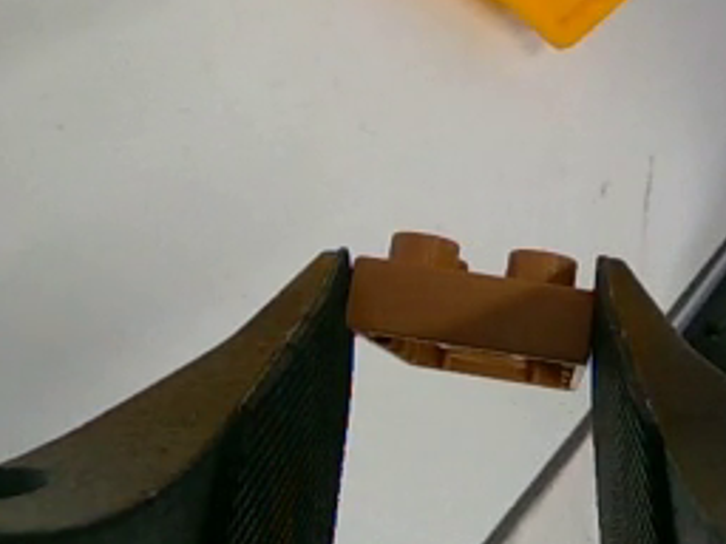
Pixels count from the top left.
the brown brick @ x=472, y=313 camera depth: 139 mm.
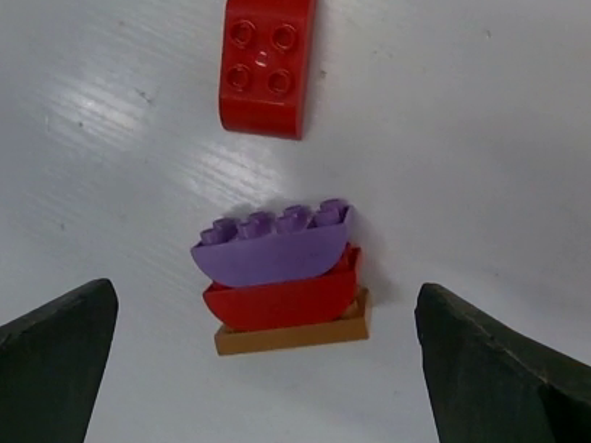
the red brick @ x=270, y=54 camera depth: 212 mm.
